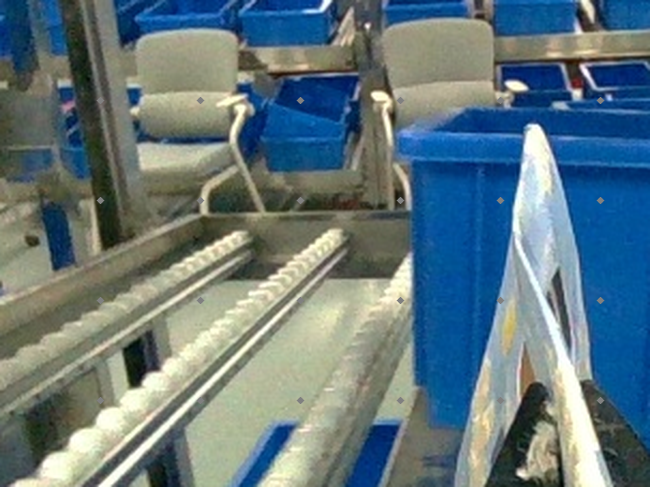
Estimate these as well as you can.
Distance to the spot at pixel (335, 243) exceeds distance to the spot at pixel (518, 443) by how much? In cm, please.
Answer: roughly 114.8 centimetres
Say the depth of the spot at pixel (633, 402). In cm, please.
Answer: roughly 49.0 centimetres
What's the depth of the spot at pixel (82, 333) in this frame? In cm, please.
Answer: roughly 89.2 centimetres
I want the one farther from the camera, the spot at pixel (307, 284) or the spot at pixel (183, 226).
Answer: the spot at pixel (183, 226)
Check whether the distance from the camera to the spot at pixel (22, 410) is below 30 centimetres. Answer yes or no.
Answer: no
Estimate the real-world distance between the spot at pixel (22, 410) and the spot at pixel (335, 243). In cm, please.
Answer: roughly 54.4 centimetres
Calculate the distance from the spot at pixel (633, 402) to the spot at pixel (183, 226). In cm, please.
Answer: roughly 87.6 centimetres
